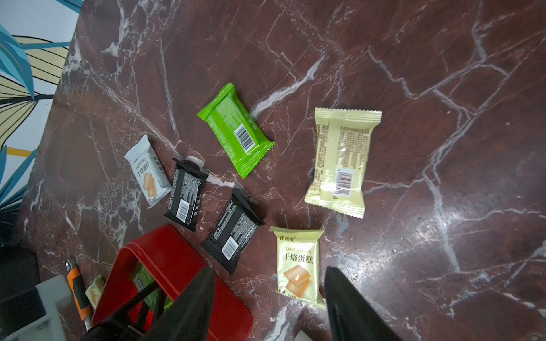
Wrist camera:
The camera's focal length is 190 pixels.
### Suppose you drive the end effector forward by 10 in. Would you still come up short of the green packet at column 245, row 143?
No

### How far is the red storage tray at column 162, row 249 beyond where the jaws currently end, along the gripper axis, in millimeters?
112

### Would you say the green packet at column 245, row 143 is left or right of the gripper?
left

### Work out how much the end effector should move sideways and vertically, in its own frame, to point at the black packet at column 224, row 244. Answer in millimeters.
54 to the left, 93 down

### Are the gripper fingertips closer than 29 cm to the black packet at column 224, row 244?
Yes

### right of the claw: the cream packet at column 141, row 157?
No

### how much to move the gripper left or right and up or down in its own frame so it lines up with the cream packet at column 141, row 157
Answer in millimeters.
182 to the left, 21 down

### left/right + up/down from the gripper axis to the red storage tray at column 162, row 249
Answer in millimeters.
136 to the left, 108 down

